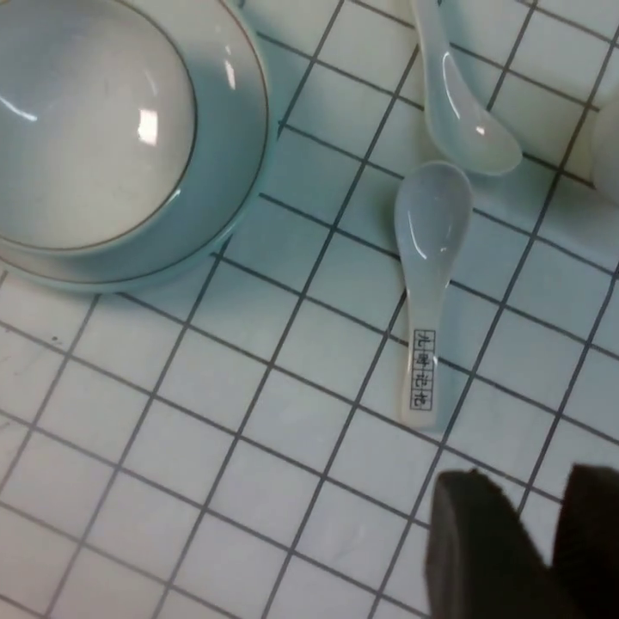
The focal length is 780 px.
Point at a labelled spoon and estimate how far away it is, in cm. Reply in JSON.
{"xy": [436, 190], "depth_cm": 39.6}
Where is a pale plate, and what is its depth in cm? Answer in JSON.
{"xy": [199, 44], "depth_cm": 41.0}
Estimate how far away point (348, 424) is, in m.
0.398
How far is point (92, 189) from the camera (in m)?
0.377
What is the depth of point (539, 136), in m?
0.421
